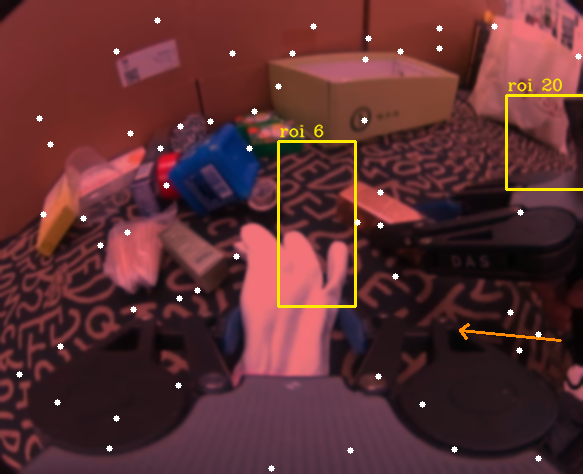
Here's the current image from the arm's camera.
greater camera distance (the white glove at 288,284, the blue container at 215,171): blue container
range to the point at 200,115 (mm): 309
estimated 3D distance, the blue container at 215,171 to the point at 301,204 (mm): 83
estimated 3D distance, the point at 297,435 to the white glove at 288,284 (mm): 103
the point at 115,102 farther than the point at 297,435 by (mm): 213
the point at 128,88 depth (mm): 256
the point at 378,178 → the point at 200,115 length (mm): 231
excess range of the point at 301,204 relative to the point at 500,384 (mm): 195
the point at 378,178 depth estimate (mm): 269
